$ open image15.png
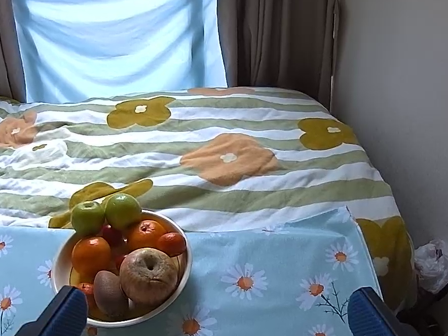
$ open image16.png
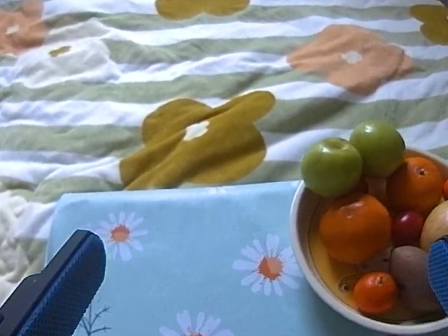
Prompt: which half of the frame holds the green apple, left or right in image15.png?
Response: left

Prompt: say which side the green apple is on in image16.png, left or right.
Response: right

